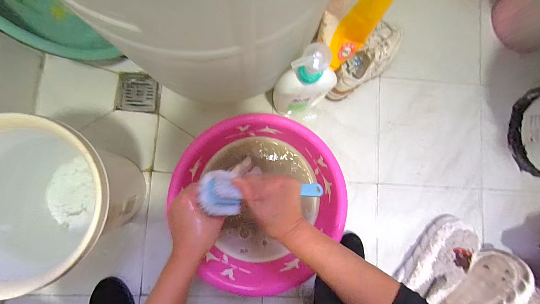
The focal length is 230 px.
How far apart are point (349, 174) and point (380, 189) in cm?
9.4

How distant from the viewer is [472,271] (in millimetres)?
586

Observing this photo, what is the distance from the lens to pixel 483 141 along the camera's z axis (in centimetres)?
65.3

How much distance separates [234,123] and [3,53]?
0.522 m

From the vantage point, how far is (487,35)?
2.138ft

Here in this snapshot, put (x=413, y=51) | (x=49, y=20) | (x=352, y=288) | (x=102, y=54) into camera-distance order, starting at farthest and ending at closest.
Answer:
(x=413, y=51), (x=102, y=54), (x=49, y=20), (x=352, y=288)

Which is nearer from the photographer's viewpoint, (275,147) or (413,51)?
(275,147)

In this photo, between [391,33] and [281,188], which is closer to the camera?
[281,188]

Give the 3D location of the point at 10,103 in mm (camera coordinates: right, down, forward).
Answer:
(-577, -109, 515)

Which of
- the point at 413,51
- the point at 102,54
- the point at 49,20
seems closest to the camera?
the point at 49,20

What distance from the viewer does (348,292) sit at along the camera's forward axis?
0.961 feet

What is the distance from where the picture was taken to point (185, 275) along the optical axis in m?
0.295

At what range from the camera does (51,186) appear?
0.476 meters

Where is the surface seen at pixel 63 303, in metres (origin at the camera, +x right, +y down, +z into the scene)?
(-0.482, 0.355, 0.543)

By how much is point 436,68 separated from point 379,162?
0.316 meters

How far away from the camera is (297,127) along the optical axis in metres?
0.499

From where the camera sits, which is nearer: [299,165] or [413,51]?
[299,165]

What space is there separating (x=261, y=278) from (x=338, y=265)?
249 millimetres

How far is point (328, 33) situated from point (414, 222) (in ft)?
1.786

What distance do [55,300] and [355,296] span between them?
681 millimetres

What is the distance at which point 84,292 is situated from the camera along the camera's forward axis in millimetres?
539

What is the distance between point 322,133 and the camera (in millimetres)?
634

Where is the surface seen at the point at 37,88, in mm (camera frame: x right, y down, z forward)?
(-576, -158, 574)
